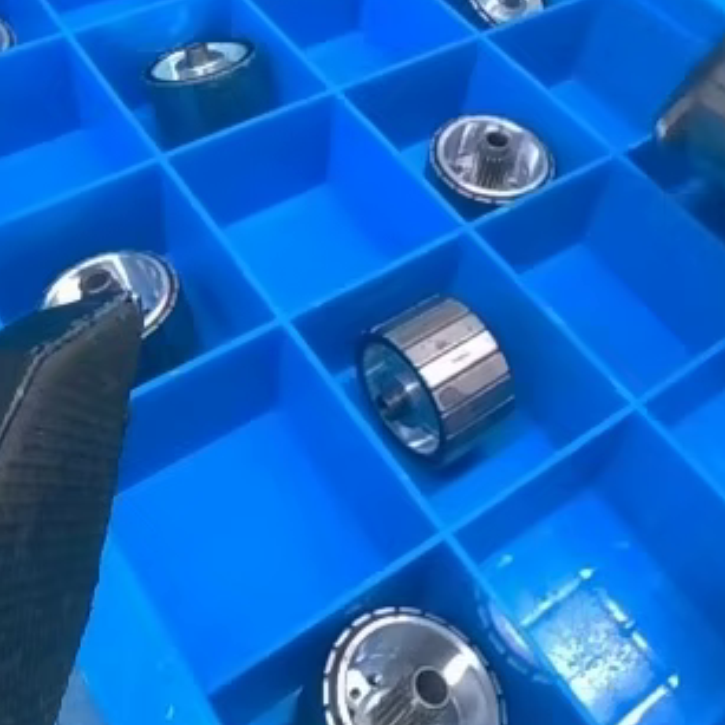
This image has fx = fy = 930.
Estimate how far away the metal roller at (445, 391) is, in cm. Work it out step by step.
Physical span ≈ 3.2 cm
Edges: (395, 317), (477, 438)
Apparent span = √((477 - 395)² + (438 - 317)²) = 146 px
Depth = focal length · physical span / apparent span = 930 · 3.2 / 146 = 20.4 cm
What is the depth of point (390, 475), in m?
0.18
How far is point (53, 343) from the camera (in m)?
0.08
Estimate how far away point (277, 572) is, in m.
0.19
